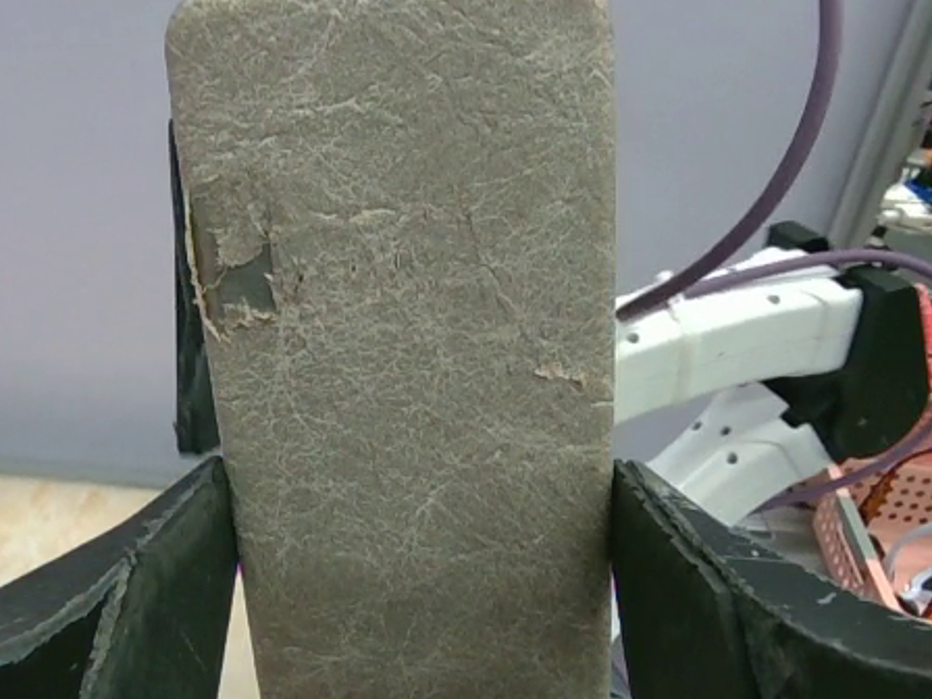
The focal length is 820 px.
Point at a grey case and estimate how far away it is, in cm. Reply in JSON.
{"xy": [396, 138], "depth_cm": 11.6}
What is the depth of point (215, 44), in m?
0.111
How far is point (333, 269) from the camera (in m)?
0.120
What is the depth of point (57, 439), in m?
0.866
